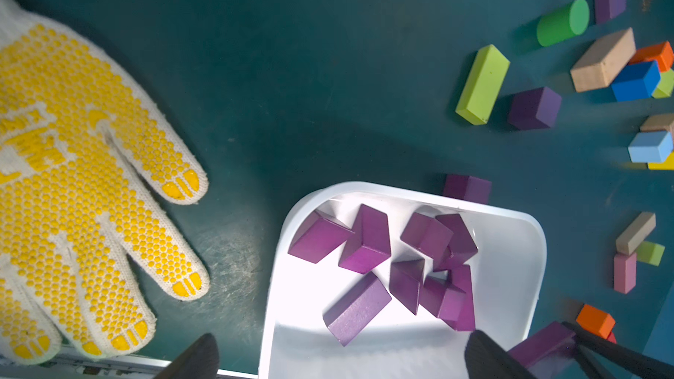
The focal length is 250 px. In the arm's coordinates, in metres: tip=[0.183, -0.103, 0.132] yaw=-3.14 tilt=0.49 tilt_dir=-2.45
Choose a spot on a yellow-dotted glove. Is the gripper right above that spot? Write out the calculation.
Yellow-dotted glove: pixel (66, 171)
Going straight down, the gripper lands at: (289, 243)
Offset right in the picture ~ -0.127 m
Offset up in the picture ~ 0.056 m
Picture right, in the arm's axes = (cos(yaw), sin(yaw)) = (cos(-3.14), sin(-3.14)) = (-1.000, -0.002)
Picture up, in the arm's axes = (-sin(yaw), cos(yaw)) = (0.002, -1.000)
Move = offset right * picture right + offset up * picture up = -0.127 * (-1.000, -0.002) + 0.056 * (0.002, -1.000) = (0.127, -0.056) m
Goal = tip + move = (0.183, -0.103) + (0.127, -0.056) = (0.310, -0.159) m
Distance to move = sqrt(0.127**2 + (-0.056)**2) = 0.139 m
Lined up (within 0.02 m)? 0.139 >= 0.02, so no
